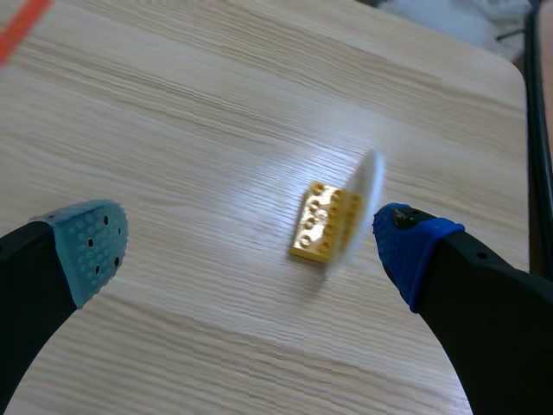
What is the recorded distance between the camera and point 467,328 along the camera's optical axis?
0.257 ft

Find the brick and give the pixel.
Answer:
(322,223)

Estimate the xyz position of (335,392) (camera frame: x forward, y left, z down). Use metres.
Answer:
(0.272, -0.044, 0.152)

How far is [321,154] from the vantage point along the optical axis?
0.341 metres

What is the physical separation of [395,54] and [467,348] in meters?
0.407

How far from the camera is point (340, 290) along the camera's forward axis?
0.985 feet

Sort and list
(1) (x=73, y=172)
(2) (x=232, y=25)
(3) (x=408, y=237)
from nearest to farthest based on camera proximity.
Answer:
1. (3) (x=408, y=237)
2. (1) (x=73, y=172)
3. (2) (x=232, y=25)

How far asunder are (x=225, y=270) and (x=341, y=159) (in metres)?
0.160

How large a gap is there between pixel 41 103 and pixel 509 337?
365 millimetres

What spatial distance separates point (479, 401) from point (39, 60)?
0.398 meters

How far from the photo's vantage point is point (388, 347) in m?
0.293

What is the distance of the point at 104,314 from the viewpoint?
0.837ft

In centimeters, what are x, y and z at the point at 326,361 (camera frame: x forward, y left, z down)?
(27.8, -3.7, 12.9)

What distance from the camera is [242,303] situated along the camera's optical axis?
10.99 inches

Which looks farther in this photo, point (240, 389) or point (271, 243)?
point (271, 243)

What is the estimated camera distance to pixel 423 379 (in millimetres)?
290

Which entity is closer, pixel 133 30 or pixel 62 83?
pixel 62 83

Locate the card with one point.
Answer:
[359, 207]

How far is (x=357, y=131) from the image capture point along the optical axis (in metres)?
0.359
